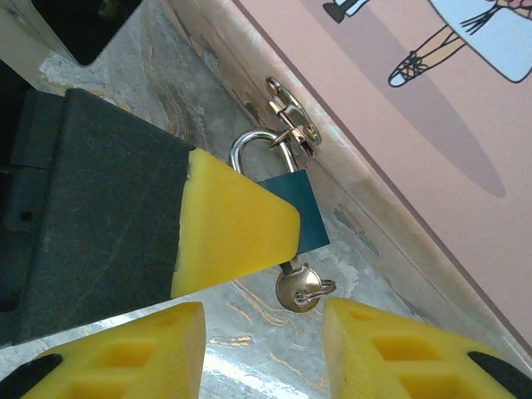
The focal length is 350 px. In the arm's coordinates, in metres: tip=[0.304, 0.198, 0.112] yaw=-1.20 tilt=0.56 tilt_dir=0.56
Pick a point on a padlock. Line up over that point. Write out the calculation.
Padlock: pixel (306, 209)
Going straight down, the gripper lands at: (270, 303)
Offset right in the picture ≈ 0.012 m
Offset up in the picture ≈ 0.029 m
Picture right, in the arm's axes = (cos(yaw), sin(yaw)) = (cos(-1.20), sin(-1.20)) = (0.362, -0.932)
Picture up, in the arm's axes = (-sin(yaw), cos(yaw)) = (0.932, 0.362)
Move = offset right × picture right + offset up × picture up = 0.012 × (0.362, -0.932) + 0.029 × (0.932, 0.362) = (0.031, -0.001) m
New position = tip + move = (0.304, 0.198) + (0.031, -0.001) = (0.335, 0.197) m
Distance to move = √(0.031² + (-0.001)²) = 0.031 m
Lined up already (within 0.02 m)? 0.031 ≥ 0.02, so no
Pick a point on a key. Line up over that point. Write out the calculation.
Key: pixel (297, 286)
Going straight down, the gripper lands at: (270, 303)
Offset right in the picture ≈ 0.008 m
Offset up in the picture ≈ 0.005 m
Picture right, in the arm's axes = (cos(yaw), sin(yaw)) = (cos(-1.20), sin(-1.20)) = (0.362, -0.932)
Picture up, in the arm's axes = (-sin(yaw), cos(yaw)) = (0.932, 0.362)
Move = offset right × picture right + offset up × picture up = 0.008 × (0.362, -0.932) + 0.005 × (0.932, 0.362) = (0.008, -0.006) m
New position = tip + move = (0.304, 0.198) + (0.008, -0.006) = (0.312, 0.192) m
Distance to move = √(0.008² + (-0.006)²) = 0.010 m
Lined up already (within 0.02 m)? 0.010 < 0.02, so yes
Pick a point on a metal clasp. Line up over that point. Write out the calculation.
Metal clasp: pixel (291, 114)
Going straight down, the gripper lands at: (270, 303)
Offset right in the picture ≈ 0.008 m
Offset up in the picture ≈ 0.059 m
Picture right, in the arm's axes = (cos(yaw), sin(yaw)) = (cos(-1.20), sin(-1.20)) = (0.362, -0.932)
Picture up, in the arm's axes = (-sin(yaw), cos(yaw)) = (0.932, 0.362)
Move = offset right × picture right + offset up × picture up = 0.008 × (0.362, -0.932) + 0.059 × (0.932, 0.362) = (0.058, 0.014) m
New position = tip + move = (0.304, 0.198) + (0.058, 0.014) = (0.362, 0.212) m
Distance to move = √(0.058² + 0.014²) = 0.060 m
Lined up already (within 0.02 m)? 0.060 ≥ 0.02, so no
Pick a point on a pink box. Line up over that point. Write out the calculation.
Pink box: pixel (438, 148)
Going straight down, the gripper lands at: (270, 303)
Offset right in the picture ≈ 0.051 m
Offset up in the picture ≈ 0.046 m
Picture right, in the arm's axes = (cos(yaw), sin(yaw)) = (cos(-1.20), sin(-1.20)) = (0.362, -0.932)
Picture up, in the arm's axes = (-sin(yaw), cos(yaw)) = (0.932, 0.362)
Move = offset right × picture right + offset up × picture up = 0.051 × (0.362, -0.932) + 0.046 × (0.932, 0.362) = (0.061, -0.031) m
New position = tip + move = (0.304, 0.198) + (0.061, -0.031) = (0.365, 0.167) m
Distance to move = √(0.061² + (-0.031)²) = 0.068 m
Lined up already (within 0.02 m)? 0.068 ≥ 0.02, so no
